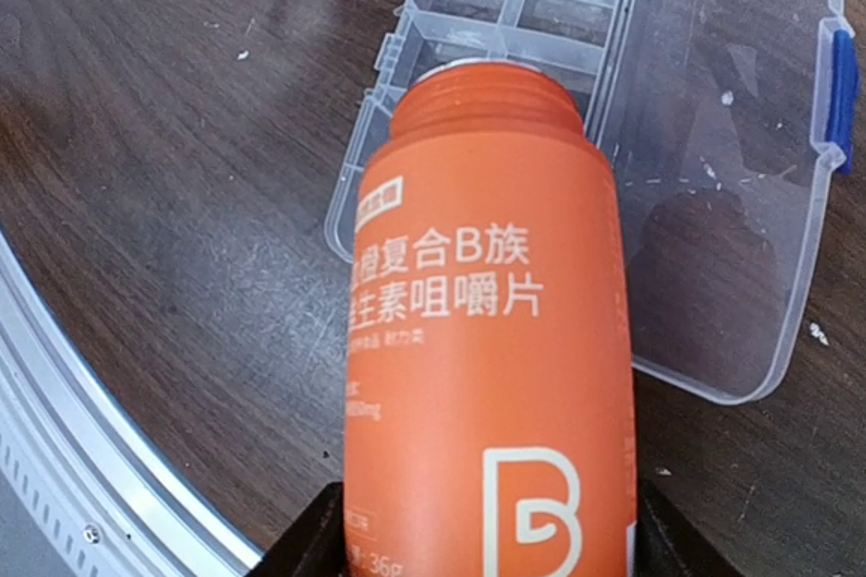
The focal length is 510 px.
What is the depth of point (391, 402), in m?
0.070
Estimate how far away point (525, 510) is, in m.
0.062
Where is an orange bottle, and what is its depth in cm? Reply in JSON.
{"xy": [481, 331], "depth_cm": 7.0}
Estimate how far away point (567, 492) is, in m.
0.064
